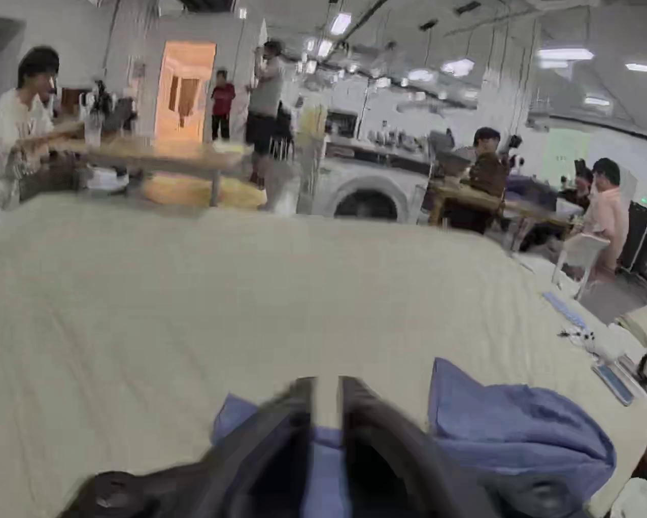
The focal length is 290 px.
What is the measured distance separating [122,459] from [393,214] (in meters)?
1.491

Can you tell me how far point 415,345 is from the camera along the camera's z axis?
0.489 meters

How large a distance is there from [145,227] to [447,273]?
0.869m

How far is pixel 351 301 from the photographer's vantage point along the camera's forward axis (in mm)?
582

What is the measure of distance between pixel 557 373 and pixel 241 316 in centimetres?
65.6

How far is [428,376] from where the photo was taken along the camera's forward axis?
42.3 centimetres

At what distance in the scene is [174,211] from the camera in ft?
2.785

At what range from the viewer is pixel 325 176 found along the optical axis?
1326mm

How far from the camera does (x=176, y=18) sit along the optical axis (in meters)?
3.978

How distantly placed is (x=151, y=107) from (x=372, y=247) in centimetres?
614.9

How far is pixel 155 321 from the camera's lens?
1.314 feet

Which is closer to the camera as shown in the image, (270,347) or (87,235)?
(270,347)

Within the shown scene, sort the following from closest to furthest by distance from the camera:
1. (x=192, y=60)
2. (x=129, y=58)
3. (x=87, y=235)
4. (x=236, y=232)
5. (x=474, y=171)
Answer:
(x=87, y=235)
(x=236, y=232)
(x=474, y=171)
(x=129, y=58)
(x=192, y=60)

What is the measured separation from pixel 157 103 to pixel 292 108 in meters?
2.943

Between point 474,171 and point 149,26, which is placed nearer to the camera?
point 474,171

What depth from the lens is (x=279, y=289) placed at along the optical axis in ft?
1.870

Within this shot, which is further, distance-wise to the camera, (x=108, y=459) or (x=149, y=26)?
(x=149, y=26)

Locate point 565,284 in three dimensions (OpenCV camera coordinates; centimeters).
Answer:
(131.1, 14.6, 121.0)

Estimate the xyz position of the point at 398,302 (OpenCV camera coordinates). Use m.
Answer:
(0.164, 0.095, 0.614)

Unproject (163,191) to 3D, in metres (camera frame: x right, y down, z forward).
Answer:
(-0.900, -0.377, 1.441)

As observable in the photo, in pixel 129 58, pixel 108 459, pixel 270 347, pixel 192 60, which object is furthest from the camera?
pixel 192 60

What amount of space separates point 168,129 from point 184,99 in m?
0.731

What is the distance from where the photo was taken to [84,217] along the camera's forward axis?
25.63 inches
